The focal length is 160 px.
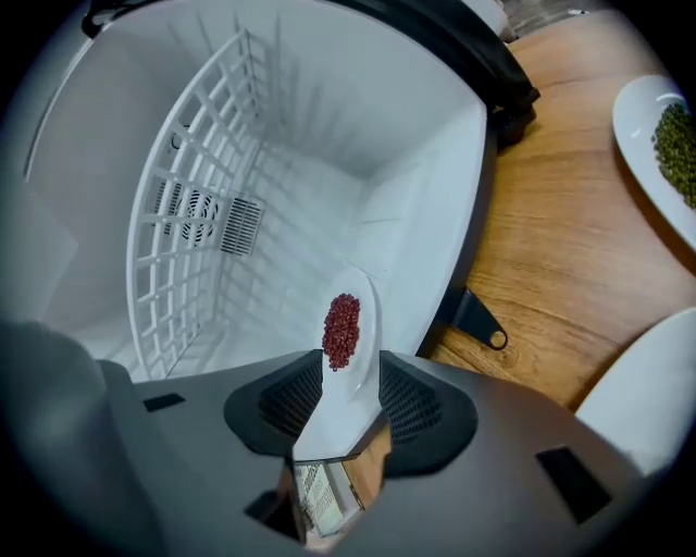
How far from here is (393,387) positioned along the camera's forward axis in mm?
83

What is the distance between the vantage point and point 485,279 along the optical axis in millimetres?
114

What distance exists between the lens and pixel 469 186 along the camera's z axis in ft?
0.30

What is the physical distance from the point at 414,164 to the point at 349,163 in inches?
5.11

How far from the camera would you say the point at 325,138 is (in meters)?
0.20

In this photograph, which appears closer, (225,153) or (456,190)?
(456,190)

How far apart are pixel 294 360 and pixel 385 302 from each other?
8.7 cm

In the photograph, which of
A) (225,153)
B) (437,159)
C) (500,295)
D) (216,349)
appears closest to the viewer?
(500,295)

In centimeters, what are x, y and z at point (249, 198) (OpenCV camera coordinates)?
(-15.4, -11.8, 22.2)

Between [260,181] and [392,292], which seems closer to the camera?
[392,292]

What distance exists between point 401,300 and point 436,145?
150 millimetres

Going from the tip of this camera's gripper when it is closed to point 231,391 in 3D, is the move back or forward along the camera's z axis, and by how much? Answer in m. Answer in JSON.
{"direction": "back", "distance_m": 0.061}

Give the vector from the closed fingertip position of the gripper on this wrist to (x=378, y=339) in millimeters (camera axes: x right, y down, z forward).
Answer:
(33, 2, 24)

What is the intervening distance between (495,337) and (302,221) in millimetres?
276

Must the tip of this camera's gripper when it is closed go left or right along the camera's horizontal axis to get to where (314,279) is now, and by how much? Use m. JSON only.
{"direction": "left", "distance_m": 0.051}

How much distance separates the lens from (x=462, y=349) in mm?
115

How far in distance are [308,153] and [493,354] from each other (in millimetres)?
336

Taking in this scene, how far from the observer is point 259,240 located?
0.24 metres

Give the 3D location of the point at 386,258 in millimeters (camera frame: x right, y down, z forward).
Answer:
(37, -15, 155)

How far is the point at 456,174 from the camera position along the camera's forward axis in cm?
10.1

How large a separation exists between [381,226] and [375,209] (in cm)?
4.2

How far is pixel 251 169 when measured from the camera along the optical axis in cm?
21.1

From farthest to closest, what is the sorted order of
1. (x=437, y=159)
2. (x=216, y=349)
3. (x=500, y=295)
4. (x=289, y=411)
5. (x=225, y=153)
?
(x=216, y=349), (x=225, y=153), (x=437, y=159), (x=500, y=295), (x=289, y=411)

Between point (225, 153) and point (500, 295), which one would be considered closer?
point (500, 295)

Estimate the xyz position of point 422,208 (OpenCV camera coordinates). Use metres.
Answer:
(0.063, -0.056, 0.127)

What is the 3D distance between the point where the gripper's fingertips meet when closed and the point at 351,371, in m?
0.05

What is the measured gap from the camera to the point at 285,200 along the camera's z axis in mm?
239
